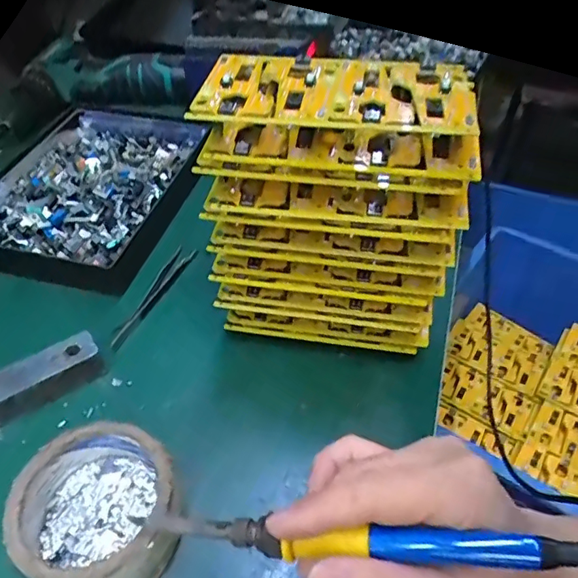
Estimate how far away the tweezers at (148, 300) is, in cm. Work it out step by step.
Opposite edges: (193, 251), (112, 351)
Actual size parallel to the image plane ~ 10.7 cm
Size in pixels = sqrt((193 - 112)**2 + (351 - 251)**2) = 129 px
Focal length ~ 520 px
Distance = focal length * actual size / size in pixels = 520 * 10.7 / 129 = 43.1 cm
